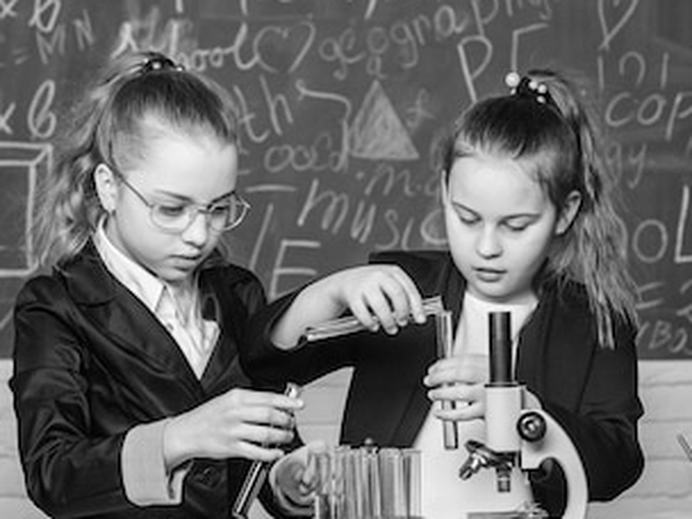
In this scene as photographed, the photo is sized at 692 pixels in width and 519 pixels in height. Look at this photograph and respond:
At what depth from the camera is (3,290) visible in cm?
400

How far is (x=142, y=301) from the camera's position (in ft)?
8.33

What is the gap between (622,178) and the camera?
4030 millimetres

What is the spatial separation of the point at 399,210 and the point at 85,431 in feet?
5.49

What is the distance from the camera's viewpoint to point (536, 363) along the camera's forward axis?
2.55 metres

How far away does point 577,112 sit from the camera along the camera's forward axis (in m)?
2.63

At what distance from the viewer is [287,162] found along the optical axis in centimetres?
401

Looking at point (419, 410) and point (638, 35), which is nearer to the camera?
point (419, 410)

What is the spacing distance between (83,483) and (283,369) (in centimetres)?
43

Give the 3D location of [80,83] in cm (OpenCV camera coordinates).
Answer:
(-53, -35, 400)

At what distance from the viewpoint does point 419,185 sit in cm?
402

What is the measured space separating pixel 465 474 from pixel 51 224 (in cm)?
69

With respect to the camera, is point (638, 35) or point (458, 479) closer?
point (458, 479)

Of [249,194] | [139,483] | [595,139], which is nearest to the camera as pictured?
[139,483]

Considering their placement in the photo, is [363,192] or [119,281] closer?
[119,281]

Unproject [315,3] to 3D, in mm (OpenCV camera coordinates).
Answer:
(-61, -509, 4022)

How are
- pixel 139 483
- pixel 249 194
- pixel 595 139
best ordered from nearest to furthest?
pixel 139 483
pixel 595 139
pixel 249 194

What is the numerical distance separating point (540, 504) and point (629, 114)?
69.9 inches

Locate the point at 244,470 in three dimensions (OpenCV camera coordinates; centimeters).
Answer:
(-13, 27, 259)

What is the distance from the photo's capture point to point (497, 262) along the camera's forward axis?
8.32 feet

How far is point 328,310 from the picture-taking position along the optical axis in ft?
8.34

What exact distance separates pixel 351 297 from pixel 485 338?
7.9 inches

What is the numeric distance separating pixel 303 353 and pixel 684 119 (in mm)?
1639
